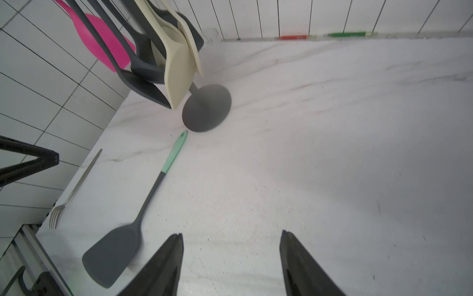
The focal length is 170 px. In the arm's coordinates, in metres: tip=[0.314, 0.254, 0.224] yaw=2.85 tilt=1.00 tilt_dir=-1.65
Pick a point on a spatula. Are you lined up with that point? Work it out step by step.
Spatula: pixel (107, 258)
Spot straight below the gripper: (270, 244)
Gap right in the picture: about -0.314 m
Gap up in the picture: about -0.023 m
Picture right, in the arm's axes = (cos(yaw), sin(yaw)) = (cos(2.85), sin(2.85)) = (-0.958, 0.287)
Picture up, in the arm's axes = (-sin(yaw), cos(yaw)) = (-0.287, -0.958)
Move = gap right * picture right + gap up * picture up = -0.314 * (-0.958, 0.287) + (-0.023) * (-0.287, -0.958) = (0.307, -0.068) m
Goal = tip + move = (0.314, 0.254) + (0.307, -0.068) = (0.621, 0.186) m
Distance to move = sqrt(0.307^2 + (-0.068)^2) = 0.314 m
Lined up (within 0.02 m)? 0.314 >= 0.02, so no
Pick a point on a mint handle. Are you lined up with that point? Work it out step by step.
Mint handle: pixel (179, 142)
Spot straight below the gripper: (270, 244)
Gap right in the picture: about -0.199 m
Gap up in the picture: about 0.210 m
Picture right, in the arm's axes = (cos(yaw), sin(yaw)) = (cos(2.85), sin(2.85)) = (-0.958, 0.287)
Picture up, in the arm's axes = (-sin(yaw), cos(yaw)) = (-0.287, -0.958)
Move = gap right * picture right + gap up * picture up = -0.199 * (-0.958, 0.287) + 0.210 * (-0.287, -0.958) = (0.130, -0.258) m
Goal = tip + move = (0.314, 0.254) + (0.130, -0.258) = (0.444, -0.004) m
Distance to move = sqrt(0.130^2 + (-0.258)^2) = 0.289 m
Lined up (within 0.02 m)? 0.289 >= 0.02, so no
